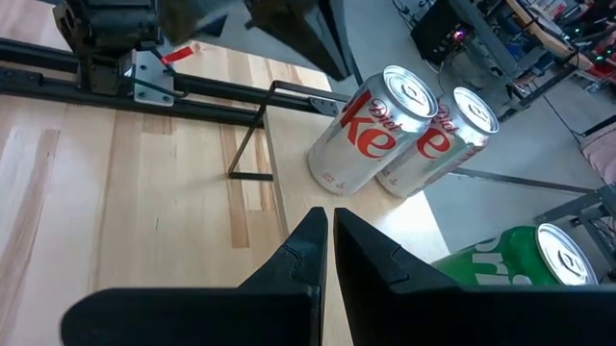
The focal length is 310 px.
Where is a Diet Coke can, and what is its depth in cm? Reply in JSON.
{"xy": [465, 121], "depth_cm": 27.2}
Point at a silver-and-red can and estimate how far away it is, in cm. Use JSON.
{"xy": [381, 121], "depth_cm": 24.3}
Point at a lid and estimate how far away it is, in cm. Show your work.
Pixel: (407, 86)
Endpoints: (389, 66), (432, 116)
Size in pixels = √((432 - 389)² + (116 - 66)²) = 66 px
Physical size ≈ 5.3 cm
Distance = focal length · physical size / size in pixels = 310 · 5.3 / 66 = 24.9 cm
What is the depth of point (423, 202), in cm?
37.4
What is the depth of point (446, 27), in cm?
290.0
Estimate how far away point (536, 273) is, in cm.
20.5
